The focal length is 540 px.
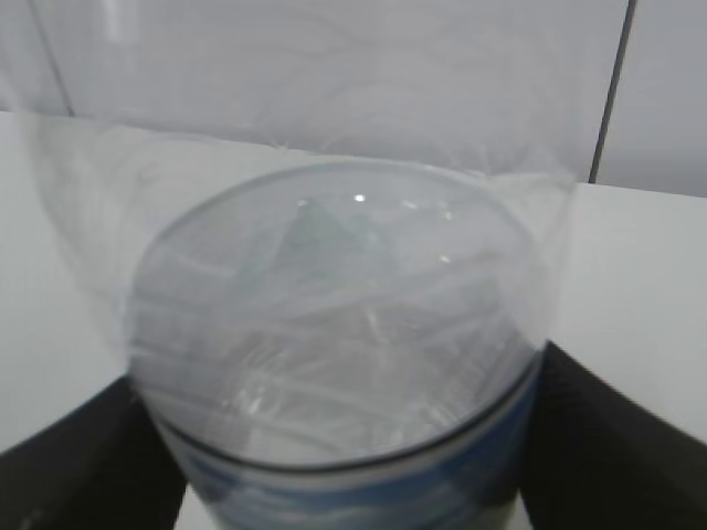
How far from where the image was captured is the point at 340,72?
339mm

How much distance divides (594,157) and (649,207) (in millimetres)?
46

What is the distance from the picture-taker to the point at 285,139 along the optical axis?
385 millimetres

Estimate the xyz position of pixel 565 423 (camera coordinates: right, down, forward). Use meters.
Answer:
(0.034, 0.029, 0.089)

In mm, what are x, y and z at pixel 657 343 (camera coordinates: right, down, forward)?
(123, 40, 223)

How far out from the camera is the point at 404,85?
33.1cm

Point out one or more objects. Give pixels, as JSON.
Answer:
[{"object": "bottle", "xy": [333, 352]}]

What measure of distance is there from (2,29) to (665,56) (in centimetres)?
45.6

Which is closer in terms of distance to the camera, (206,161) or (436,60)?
(436,60)

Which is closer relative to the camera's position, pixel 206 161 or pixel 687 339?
pixel 687 339

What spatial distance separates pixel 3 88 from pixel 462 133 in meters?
0.389

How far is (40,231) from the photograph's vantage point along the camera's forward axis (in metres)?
0.330

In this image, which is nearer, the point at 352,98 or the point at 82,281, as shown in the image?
the point at 82,281

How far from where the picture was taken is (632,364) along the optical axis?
216mm

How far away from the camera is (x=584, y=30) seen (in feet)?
0.916

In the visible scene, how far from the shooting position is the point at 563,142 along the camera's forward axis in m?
0.321

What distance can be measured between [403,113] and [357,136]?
0.037m

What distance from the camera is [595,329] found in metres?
0.231
